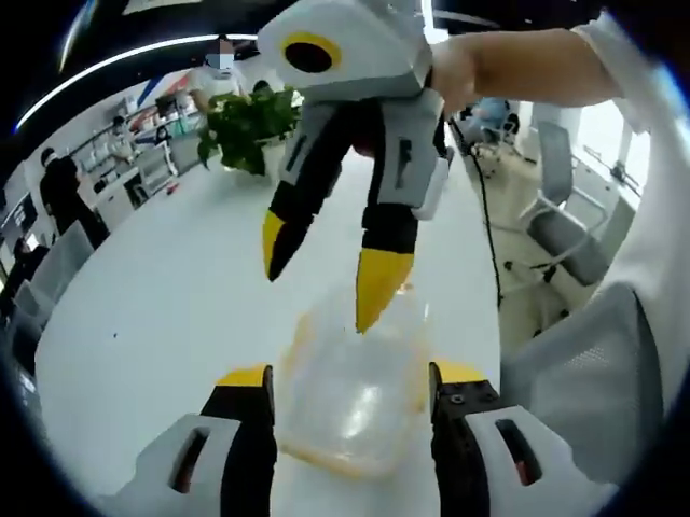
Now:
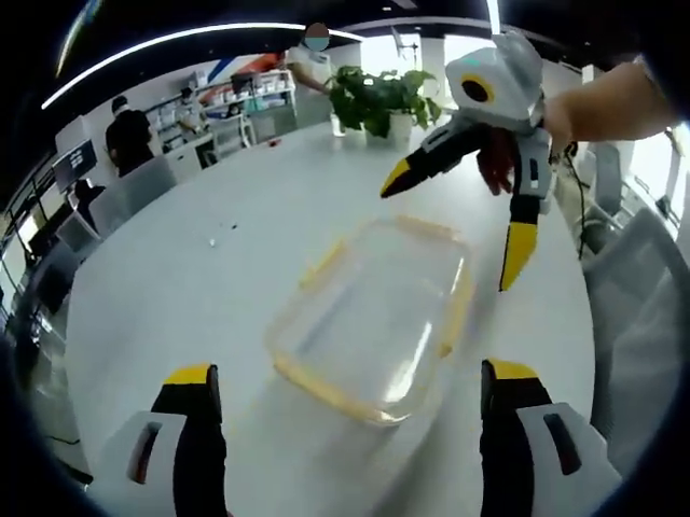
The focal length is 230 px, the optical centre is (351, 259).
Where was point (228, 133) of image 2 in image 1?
[153, 163]
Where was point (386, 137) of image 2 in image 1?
[264, 175]
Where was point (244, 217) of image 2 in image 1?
[121, 321]
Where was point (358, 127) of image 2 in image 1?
[236, 166]
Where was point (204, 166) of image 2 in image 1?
[136, 203]
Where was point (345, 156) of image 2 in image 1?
[217, 211]
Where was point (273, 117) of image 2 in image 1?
[196, 140]
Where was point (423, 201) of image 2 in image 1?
[267, 292]
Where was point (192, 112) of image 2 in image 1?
[123, 142]
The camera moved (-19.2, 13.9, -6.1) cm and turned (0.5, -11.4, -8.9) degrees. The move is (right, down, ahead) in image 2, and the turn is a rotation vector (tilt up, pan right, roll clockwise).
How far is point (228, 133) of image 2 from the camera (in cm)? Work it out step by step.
Match in image 1: (153, 163)
Lens distortion: too large to triangulate
Depth ≈ 213.3 cm
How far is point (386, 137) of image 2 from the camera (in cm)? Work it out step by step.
Match in image 1: (264, 175)
Lens distortion: too large to triangulate
Depth ≈ 64.1 cm
